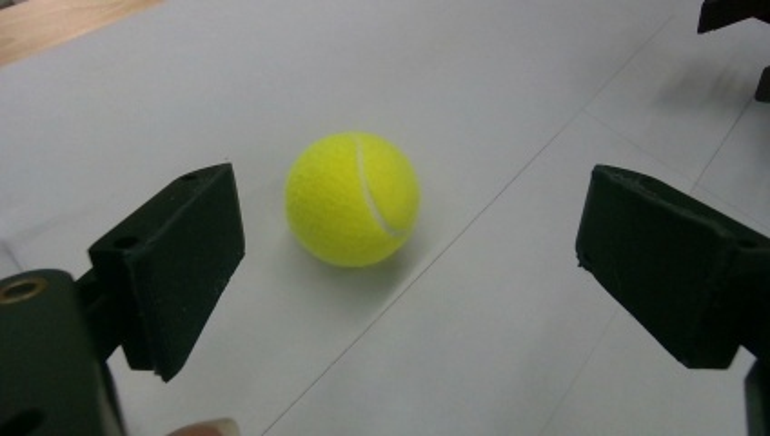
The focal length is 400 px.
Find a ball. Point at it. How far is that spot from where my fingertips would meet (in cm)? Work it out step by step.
Where the fingertips would meet: at (402, 201), depth ~ 10.8 cm
Ball: at (353, 198), depth ~ 17.0 cm
Forward = object depth - fingertip depth = 17.0 - 10.8 = 6.2 cm
Right of the fingertips ~ -1.8 cm
Down from the fingertips ~ -0.4 cm
Straight-line distance = sqrt(forward**2 + right**2 + down**2) = sqrt(6.2**2 + (-1.8)**2 + (-0.4)**2) = 6.5 cm
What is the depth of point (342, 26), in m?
0.319
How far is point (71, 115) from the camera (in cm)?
24.9
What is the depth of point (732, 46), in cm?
36.7
